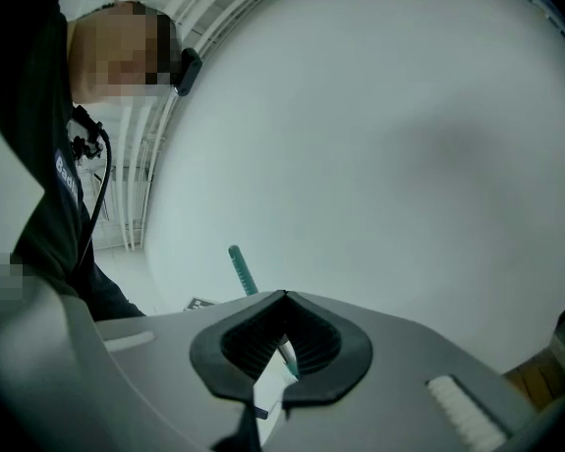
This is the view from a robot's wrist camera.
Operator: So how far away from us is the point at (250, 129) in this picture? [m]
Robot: Roughly 0.545 m
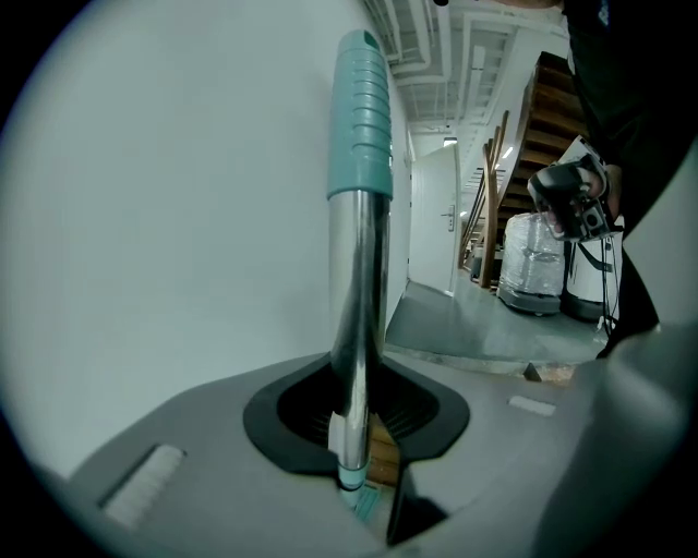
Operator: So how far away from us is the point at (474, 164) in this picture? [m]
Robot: Roughly 2.626 m
